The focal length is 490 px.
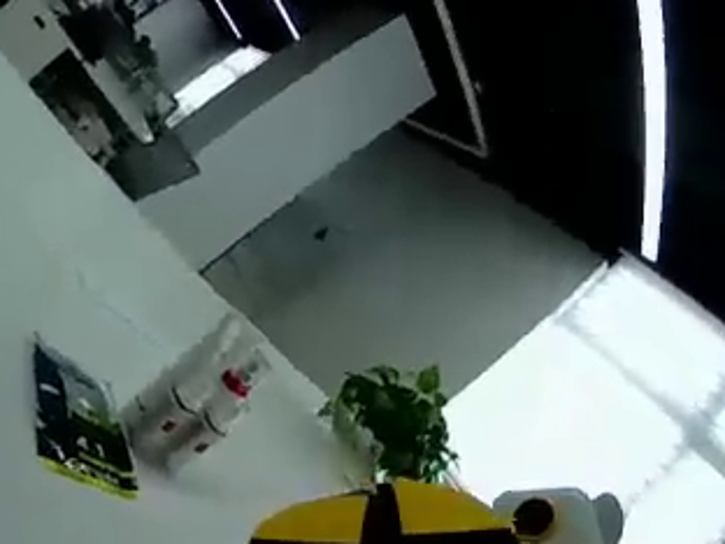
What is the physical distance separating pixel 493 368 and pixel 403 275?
0.964 metres

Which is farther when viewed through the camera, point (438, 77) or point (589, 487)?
point (438, 77)

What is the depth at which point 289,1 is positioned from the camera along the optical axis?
4.512 meters

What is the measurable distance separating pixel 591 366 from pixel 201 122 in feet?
9.562

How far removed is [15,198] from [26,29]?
187.7 centimetres

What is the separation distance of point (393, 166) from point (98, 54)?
2662 mm

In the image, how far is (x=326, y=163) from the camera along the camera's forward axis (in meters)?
3.362

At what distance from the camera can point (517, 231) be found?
337.9 centimetres

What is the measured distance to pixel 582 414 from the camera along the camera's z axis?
2490 millimetres

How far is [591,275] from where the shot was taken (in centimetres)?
296.3

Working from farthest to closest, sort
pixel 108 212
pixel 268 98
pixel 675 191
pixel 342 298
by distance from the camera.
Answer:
pixel 342 298
pixel 268 98
pixel 675 191
pixel 108 212

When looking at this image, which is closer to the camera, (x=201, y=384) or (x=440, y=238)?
(x=201, y=384)

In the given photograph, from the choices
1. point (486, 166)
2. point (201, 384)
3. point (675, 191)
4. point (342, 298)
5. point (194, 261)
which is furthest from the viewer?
point (486, 166)

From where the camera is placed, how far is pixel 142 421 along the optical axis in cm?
46.2

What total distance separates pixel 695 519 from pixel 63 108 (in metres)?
4.124

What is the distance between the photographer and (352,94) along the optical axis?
10.436 feet

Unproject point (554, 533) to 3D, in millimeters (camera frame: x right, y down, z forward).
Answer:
(98, 136, 214)

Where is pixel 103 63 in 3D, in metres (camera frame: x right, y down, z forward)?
(-1.592, -1.261, 2.507)

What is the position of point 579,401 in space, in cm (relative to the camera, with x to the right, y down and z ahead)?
(123.6, 74.2, 254.2)

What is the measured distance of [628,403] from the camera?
2413mm

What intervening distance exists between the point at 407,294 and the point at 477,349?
65.3 centimetres

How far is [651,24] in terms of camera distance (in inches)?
56.26
